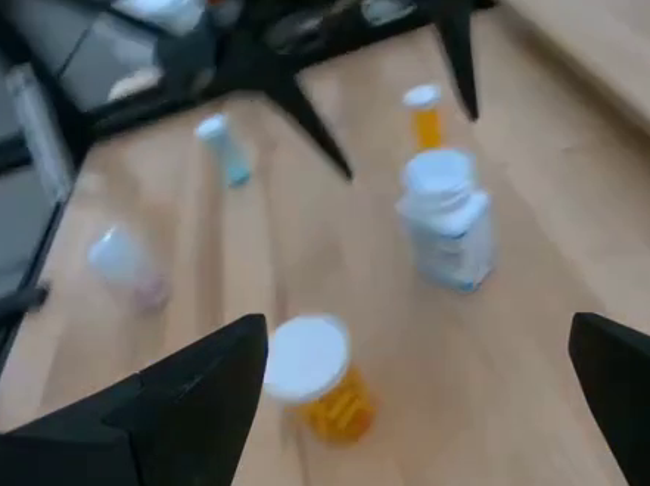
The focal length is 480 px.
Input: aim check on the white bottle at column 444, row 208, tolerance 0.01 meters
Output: nope
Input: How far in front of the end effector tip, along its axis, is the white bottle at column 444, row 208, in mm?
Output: 155 millimeters in the pointing direction.
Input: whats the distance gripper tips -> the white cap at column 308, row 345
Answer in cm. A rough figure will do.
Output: Approximately 13 centimeters.
